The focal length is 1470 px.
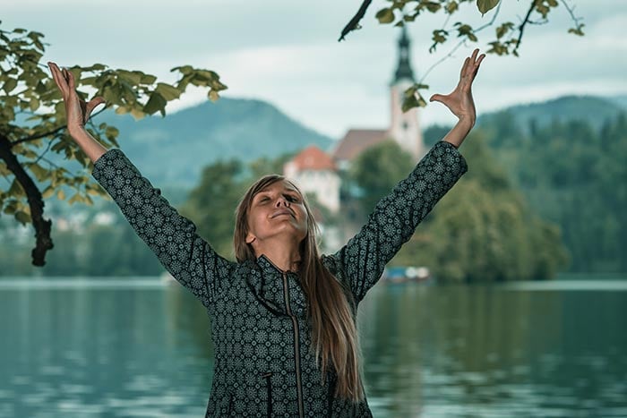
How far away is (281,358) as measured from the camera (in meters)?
3.71

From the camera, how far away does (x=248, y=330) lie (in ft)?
12.2

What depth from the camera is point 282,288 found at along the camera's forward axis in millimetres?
3801

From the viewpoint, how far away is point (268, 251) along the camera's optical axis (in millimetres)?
3893

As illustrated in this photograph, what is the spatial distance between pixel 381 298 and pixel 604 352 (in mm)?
43022

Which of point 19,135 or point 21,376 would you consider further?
point 21,376

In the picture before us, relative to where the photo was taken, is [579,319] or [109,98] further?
[579,319]

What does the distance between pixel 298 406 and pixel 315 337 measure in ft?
0.59

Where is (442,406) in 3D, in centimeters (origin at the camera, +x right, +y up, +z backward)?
(199, -307, -2275)

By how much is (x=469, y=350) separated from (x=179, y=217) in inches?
1263

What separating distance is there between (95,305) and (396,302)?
14470mm

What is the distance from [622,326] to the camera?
148 feet

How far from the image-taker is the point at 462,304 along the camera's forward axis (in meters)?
63.3

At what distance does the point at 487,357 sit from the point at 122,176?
2985 centimetres

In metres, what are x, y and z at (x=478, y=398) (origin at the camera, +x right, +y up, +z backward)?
(2.69, -3.09, -23.86)

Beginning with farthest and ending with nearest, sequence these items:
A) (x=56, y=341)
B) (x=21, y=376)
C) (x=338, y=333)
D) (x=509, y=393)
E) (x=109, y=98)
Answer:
(x=56, y=341)
(x=21, y=376)
(x=509, y=393)
(x=109, y=98)
(x=338, y=333)

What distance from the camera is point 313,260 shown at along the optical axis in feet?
12.6

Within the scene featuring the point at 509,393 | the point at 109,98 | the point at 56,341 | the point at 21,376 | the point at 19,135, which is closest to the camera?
the point at 109,98

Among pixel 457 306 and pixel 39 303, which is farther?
pixel 39 303

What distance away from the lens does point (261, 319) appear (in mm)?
3732

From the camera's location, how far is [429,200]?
400 centimetres

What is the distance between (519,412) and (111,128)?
623 inches

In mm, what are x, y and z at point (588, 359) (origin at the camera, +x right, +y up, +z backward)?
(6098, -3342, -32594)
